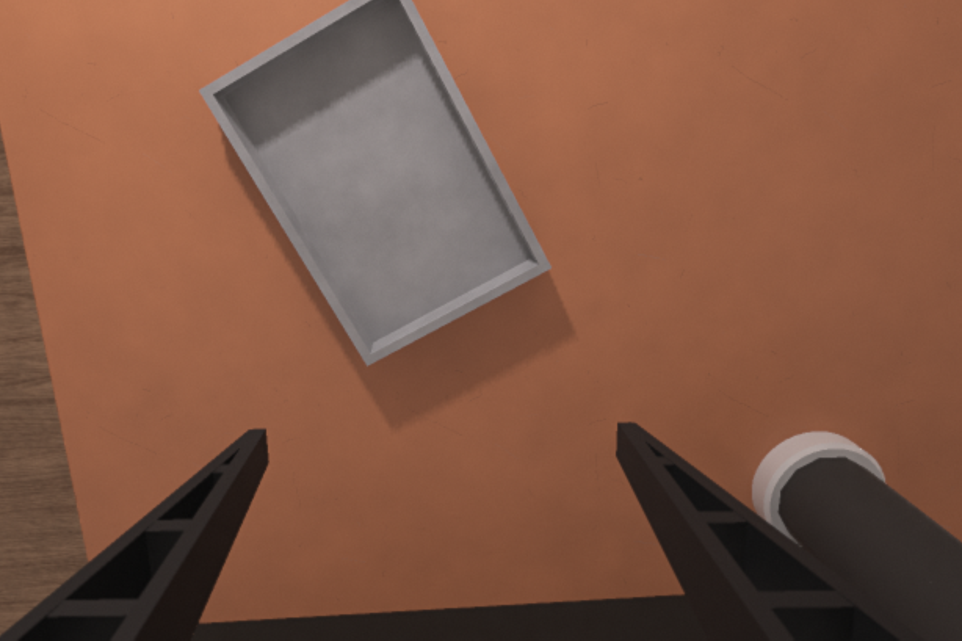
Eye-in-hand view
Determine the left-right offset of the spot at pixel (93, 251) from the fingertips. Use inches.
9.3 inches left
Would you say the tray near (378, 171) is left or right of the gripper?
left
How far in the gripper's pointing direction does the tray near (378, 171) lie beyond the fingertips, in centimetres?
29.3 centimetres
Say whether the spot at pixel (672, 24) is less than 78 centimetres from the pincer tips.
yes
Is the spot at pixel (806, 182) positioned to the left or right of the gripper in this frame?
right
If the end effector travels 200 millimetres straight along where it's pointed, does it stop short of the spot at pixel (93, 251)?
yes
